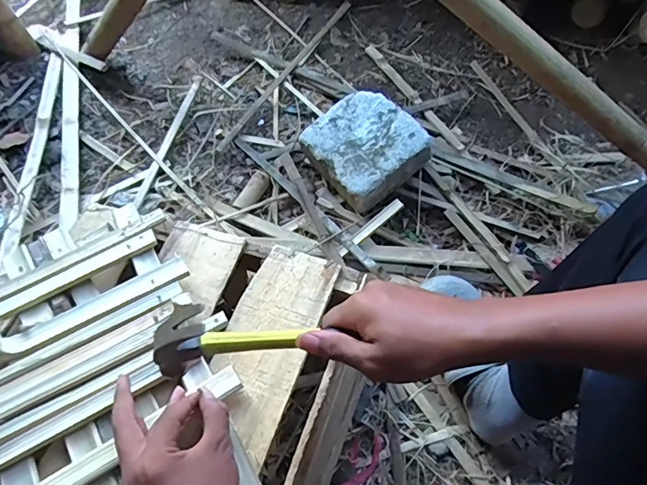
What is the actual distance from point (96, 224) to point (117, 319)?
0.142m

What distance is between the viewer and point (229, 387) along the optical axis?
1.538 feet

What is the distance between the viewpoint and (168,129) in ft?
3.521

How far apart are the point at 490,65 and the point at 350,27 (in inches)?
14.06

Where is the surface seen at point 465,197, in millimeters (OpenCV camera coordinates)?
(291, -92, 981)

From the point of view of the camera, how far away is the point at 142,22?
4.207ft

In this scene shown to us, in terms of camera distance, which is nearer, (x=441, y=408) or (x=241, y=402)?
(x=241, y=402)

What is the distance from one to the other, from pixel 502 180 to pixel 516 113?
0.671 ft

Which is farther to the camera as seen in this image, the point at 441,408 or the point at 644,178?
the point at 644,178

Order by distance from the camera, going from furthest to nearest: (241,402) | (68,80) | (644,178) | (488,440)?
(68,80)
(644,178)
(488,440)
(241,402)

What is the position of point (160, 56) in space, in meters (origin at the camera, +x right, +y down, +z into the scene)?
(-0.402, -0.460, 1.200)

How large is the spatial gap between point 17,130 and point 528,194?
43.36 inches

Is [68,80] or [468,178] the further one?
[68,80]

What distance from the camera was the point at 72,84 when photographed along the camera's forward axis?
1.121 m

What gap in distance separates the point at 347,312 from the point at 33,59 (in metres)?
1.198

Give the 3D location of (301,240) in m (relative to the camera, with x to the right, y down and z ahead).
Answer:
(-0.042, -0.004, 0.926)

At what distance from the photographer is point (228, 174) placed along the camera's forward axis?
1.028 meters

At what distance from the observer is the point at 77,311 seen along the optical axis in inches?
20.29

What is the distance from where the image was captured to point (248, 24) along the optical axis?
4.130ft

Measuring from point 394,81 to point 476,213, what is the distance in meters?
0.395

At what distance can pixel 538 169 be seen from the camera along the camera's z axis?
3.206ft

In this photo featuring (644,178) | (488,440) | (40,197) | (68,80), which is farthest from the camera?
(68,80)

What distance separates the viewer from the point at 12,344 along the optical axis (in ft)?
1.609
